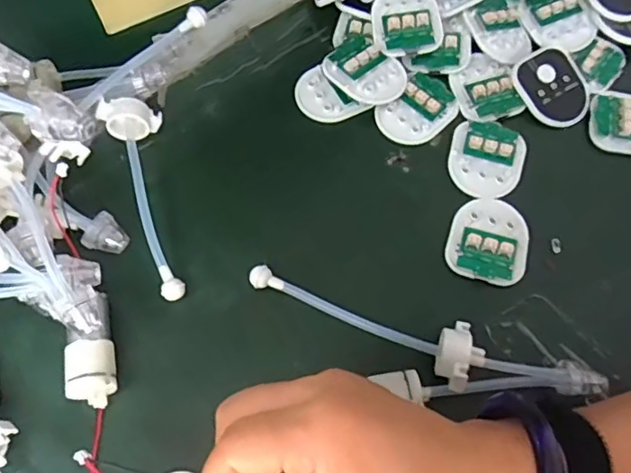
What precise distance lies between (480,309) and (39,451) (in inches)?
10.73

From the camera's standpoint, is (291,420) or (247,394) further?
(247,394)

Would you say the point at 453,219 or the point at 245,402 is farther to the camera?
the point at 453,219

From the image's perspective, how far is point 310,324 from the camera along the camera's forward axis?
0.35m

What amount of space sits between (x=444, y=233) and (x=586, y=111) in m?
0.15

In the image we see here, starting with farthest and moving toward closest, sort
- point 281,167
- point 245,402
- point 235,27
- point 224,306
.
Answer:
point 235,27, point 281,167, point 224,306, point 245,402

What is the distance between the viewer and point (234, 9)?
0.45 m

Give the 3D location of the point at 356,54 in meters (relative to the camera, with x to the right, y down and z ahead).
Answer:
(0.029, -0.129, 0.404)

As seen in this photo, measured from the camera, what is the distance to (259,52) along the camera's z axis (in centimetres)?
42.3

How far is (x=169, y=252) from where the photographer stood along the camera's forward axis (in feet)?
1.23

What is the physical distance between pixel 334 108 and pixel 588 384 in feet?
0.79

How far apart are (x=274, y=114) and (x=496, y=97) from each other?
6.26 inches

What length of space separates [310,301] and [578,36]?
286 millimetres

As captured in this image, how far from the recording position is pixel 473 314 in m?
0.35

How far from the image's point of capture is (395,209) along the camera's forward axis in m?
0.39

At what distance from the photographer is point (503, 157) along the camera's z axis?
0.39m

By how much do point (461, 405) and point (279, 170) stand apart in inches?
7.62

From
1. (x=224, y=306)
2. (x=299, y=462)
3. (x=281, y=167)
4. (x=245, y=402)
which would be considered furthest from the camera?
(x=281, y=167)

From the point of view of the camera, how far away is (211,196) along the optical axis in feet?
1.29

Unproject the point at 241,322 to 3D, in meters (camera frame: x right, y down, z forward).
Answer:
(-0.046, 0.053, 0.352)

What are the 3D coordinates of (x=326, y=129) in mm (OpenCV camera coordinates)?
(8, -76, 408)

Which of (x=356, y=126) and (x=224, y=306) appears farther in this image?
(x=356, y=126)

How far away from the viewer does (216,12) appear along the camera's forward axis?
44.8cm
